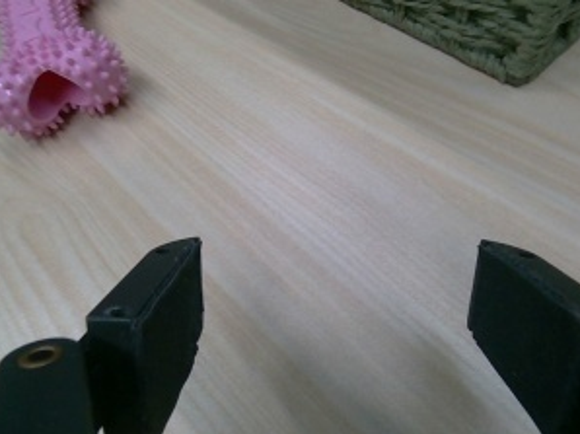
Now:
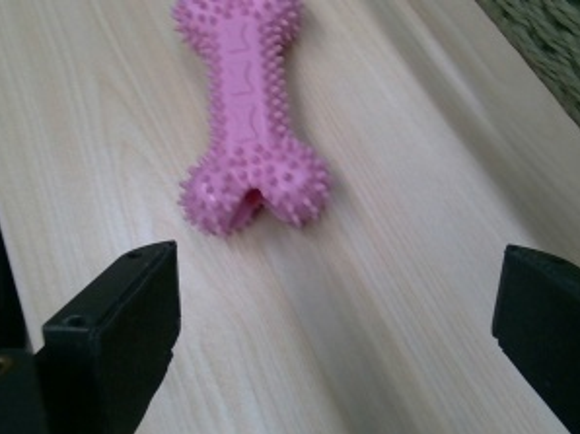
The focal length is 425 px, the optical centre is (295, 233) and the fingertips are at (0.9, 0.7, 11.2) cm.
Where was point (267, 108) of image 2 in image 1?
[51, 14]
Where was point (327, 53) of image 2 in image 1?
[121, 4]
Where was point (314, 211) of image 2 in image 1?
[114, 91]
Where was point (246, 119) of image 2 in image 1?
[31, 25]
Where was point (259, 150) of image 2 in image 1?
[46, 41]
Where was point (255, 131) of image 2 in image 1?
[41, 31]
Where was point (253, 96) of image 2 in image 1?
[38, 13]
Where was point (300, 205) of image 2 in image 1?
[100, 82]
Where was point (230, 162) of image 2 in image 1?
[18, 54]
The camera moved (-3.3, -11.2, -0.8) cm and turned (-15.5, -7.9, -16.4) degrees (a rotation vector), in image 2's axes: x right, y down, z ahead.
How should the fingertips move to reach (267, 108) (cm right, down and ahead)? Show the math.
In image 1: (51, 14)
Lens distortion: small
Corrected for the turn = (51, 14) rotated by (15.5, 7.9, 16.4) degrees = (177, -204)
Disparity in y = -204 − 108 = -312 px
Pixels from centre = -204 − 233 = -437 px
Depth = (focal length × move down − pixels from centre × move ahead) ÷ disparity = (425 × (-11.2) − (-437) × (-0.8)) ÷ (-312) = (-4760 − 349.6) ÷ (-312) = -5109.6 ÷ (-312) = 16.4 cm
Right of the camera = (x − centre x) × depth ÷ focal length = (267 − 295) × 16.4 ÷ 425 = -1.1 cm
Down from the camera = (y − centre y) × depth ÷ focal length = (108 − 233) × 16.4 ÷ 425 = -4.8 cm
Offset = (right, down, depth) − fingertips = (-1.1, -4.8, 16.4) − (0.9, 0.7, 11.2) = (-2.0, -5.5, 5.2) cm
Is that point where the fingertips would close? no
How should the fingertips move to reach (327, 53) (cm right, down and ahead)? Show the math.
In image 1: (121, 4)
Lens distortion: small
Corrected for the turn = (121, 4) rotated by (15.5, 7.9, 16.4) degrees = (256, -202)
Disparity in y = -202 − 53 = -255 px
Pixels from centre = -202 − 233 = -435 px
Depth = (focal length × move down − pixels from centre × move ahead) ÷ disparity = (425 × (-11.2) − (-435) × (-0.8)) ÷ (-255) = (-4760 − 348) ÷ (-255) = -5108 ÷ (-255) = 20.0 cm
Right of the camera = (x − centre x) × depth ÷ focal length = (327 − 295) × 20.0 ÷ 425 = 1.5 cm
Down from the camera = (y − centre y) × depth ÷ focal length = (53 − 233) × 20.0 ÷ 425 = -8.5 cm
Offset = (right, down, depth) − fingertips = (1.5, -8.5, 20.0) − (0.9, 0.7, 11.2) = (0.6, -9.2, 8.8) cm
Is that point where the fingertips would close? no
